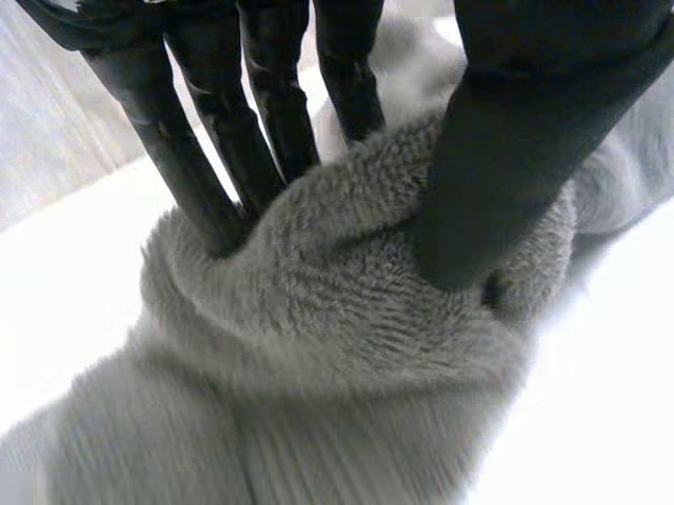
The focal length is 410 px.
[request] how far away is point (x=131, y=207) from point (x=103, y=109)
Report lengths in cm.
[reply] about 22.5 centimeters
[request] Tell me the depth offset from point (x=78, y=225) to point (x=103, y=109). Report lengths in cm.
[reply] about 10.5 centimeters
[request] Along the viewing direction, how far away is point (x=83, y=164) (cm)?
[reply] about 62.1 centimeters
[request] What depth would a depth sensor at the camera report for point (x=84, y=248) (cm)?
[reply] about 44.5 centimeters
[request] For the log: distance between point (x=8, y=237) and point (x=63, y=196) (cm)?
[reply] about 9.0 centimeters
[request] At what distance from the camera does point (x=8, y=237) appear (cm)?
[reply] about 57.2 centimeters
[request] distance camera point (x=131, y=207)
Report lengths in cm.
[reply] about 50.2 centimeters
